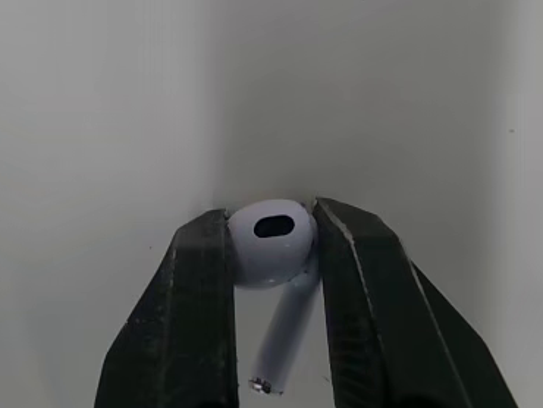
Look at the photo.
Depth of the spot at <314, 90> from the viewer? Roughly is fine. 101 millimeters
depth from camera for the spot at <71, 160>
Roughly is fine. 100 millimeters
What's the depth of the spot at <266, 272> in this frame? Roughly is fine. 93 millimeters
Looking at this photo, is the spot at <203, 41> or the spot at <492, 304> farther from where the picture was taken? the spot at <492, 304>
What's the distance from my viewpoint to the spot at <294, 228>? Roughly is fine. 94 millimeters
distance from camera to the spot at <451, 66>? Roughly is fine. 102 millimeters
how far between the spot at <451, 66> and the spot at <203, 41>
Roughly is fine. 44 millimeters
